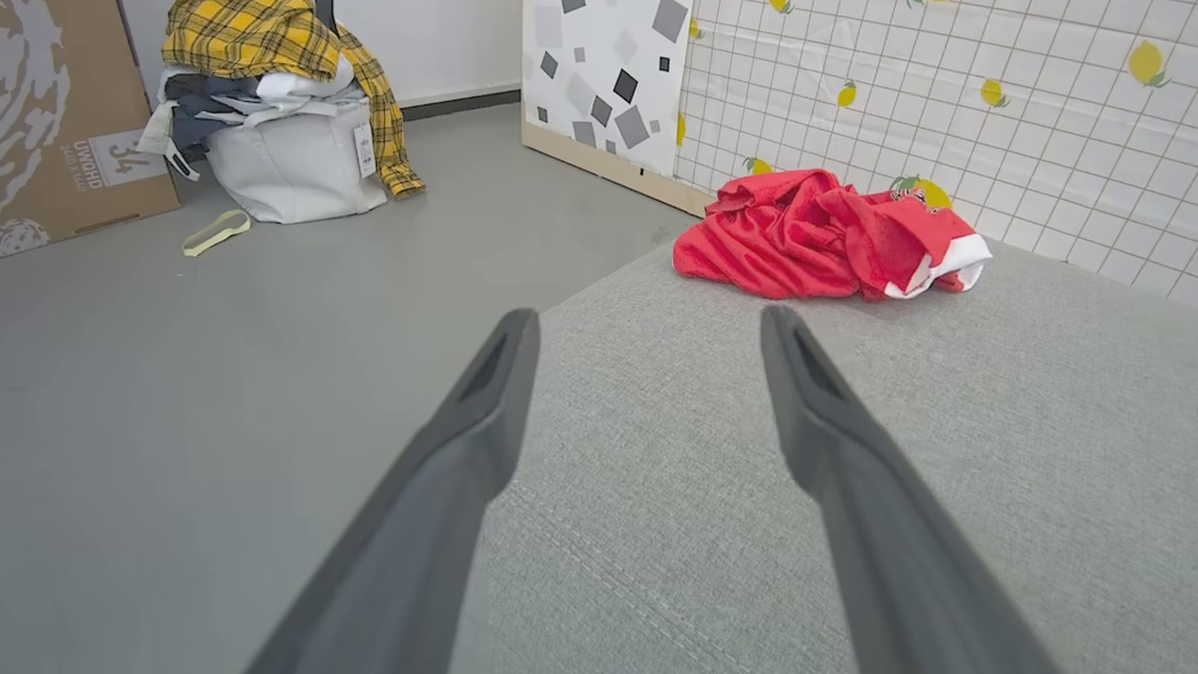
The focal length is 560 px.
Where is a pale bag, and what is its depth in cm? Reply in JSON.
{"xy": [295, 172], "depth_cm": 114.2}
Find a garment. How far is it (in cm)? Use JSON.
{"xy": [795, 238], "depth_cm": 40.6}
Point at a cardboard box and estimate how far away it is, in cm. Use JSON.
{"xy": [25, 172], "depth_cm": 100.8}
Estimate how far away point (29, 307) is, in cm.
92.4
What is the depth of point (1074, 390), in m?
0.331
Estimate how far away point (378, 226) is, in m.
1.244
